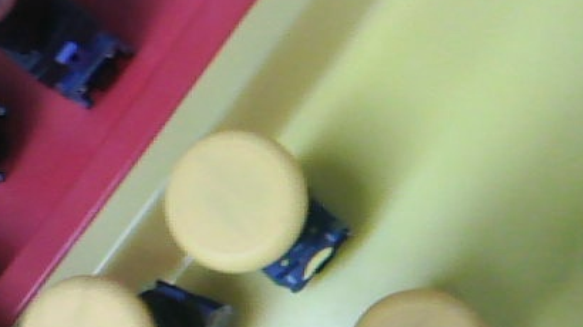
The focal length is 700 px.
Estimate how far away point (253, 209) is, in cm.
17.9
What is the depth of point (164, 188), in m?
0.23
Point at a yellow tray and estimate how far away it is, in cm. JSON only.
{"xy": [551, 134], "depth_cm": 24.2}
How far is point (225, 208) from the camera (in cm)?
18.0
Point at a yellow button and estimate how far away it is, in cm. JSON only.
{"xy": [238, 198], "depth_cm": 18.0}
